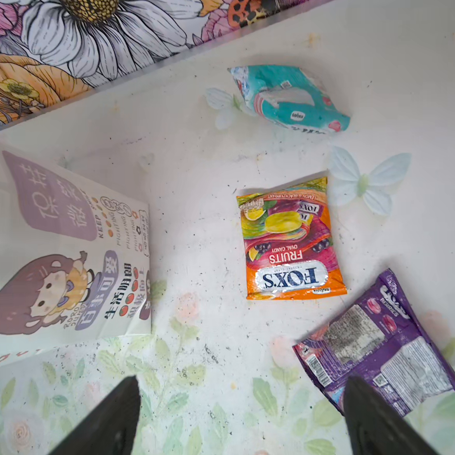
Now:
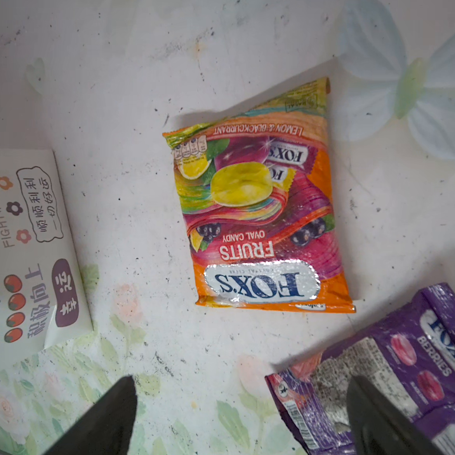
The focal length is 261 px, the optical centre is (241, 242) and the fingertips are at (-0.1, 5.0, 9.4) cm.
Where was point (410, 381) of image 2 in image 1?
[379, 321]
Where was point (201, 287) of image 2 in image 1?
[251, 286]
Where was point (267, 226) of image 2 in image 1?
[298, 242]
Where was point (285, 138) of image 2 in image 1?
[308, 200]
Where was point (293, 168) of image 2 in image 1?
[312, 214]
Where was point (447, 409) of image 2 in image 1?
[399, 333]
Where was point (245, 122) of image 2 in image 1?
[285, 193]
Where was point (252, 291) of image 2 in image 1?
[287, 282]
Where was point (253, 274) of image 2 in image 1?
[289, 270]
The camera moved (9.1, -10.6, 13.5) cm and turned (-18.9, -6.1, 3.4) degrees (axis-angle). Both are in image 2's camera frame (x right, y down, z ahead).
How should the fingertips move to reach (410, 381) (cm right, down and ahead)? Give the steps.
Same point in image 1: (379, 321)
Lens distortion: small
Without the rotation = (379, 321) rotated by (18.9, 6.1, -3.4) degrees = (413, 225)
Disparity in y = 225 - 381 = -156 px
Pixels from centre = 225 - 242 = -17 px
Depth = (focal length * move down - pixels from centre * move ahead) / disparity = (261 * (-10.6) - (-17) * 13.5) / (-156) = (-2766.6 - (-229.5)) / (-156) = -2537.1 / (-156) = 16.3 cm
Right of the camera: about 10.6 cm
Down from the camera: about 8.1 cm
Offset = (right, down, depth) - fingertips = (10.6, 8.1, 16.3) - (-0.1, 5.0, 9.4) = (10.7, 3.1, 6.9) cm
Between the fingers? no
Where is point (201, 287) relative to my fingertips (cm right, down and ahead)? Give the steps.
Same point in image 1: (251, 286)
Lens distortion: small
Without the rotation = (251, 286) rotated by (18.9, 6.1, -3.4) degrees = (279, 198)
Disparity in y = 198 - 287 = -89 px
Pixels from centre = 198 - 242 = -44 px
Depth = (focal length * move down - pixels from centre * move ahead) / disparity = (261 * (-10.6) - (-44) * 13.5) / (-89) = (-2766.6 - (-594)) / (-89) = -2172.6 / (-89) = 24.4 cm
Right of the camera: about -3.8 cm
Down from the camera: about 4.0 cm
Offset = (right, down, depth) - fingertips = (-3.8, 4.0, 24.4) - (-0.1, 5.0, 9.4) = (-3.7, -1.0, 15.0) cm
Between the fingers? no
